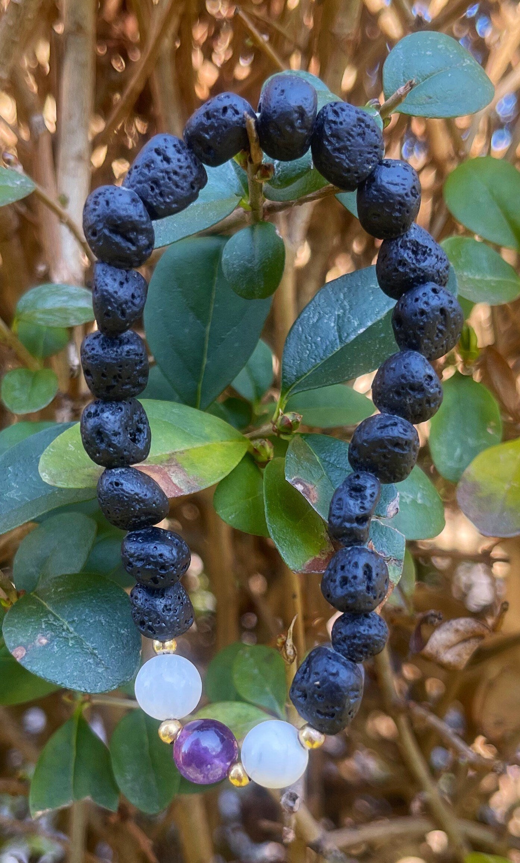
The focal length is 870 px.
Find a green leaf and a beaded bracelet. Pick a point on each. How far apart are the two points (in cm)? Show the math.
Green leaf: pixel (168, 457), depth ~ 10.8 cm
Beaded bracelet: pixel (371, 442), depth ~ 10.2 cm
Difference across the image ~ 2.5 cm
Depth difference = 10.8 - 10.2 = 0.6 cm
Straight-line distance = sqrt(difference across the image**2 + depth difference**2) = sqrt(2.5**2 + 0.6**2) = 2.6 cm
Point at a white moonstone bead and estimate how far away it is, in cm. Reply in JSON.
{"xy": [274, 754], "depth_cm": 10.0}
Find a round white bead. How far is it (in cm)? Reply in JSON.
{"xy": [168, 686], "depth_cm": 10.6}
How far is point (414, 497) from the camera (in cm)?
11.7
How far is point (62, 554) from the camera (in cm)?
12.0
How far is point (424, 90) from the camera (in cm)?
11.7
